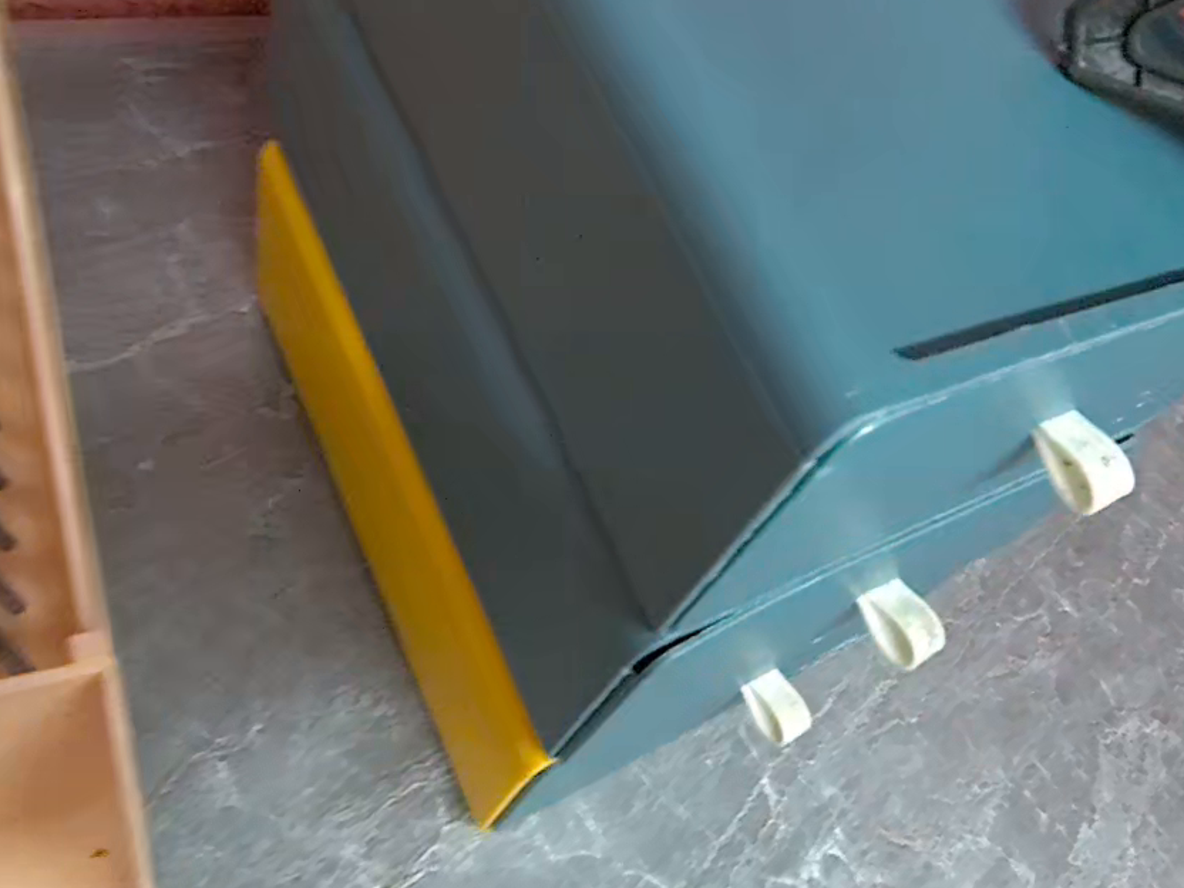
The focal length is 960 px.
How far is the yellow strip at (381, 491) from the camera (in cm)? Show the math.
True span ≈ 20.0 cm
Edge pixels: (257, 211), (516, 797)
Span in the image = √((516 − 257)² + (797 − 211)²) = 641 px
Distance from the camera = focal length × true span ÷ span in the image = 960 × 20.0 ÷ 641 = 30.0 cm
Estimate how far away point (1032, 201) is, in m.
0.186
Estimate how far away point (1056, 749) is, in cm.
42.0
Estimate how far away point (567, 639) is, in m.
0.219
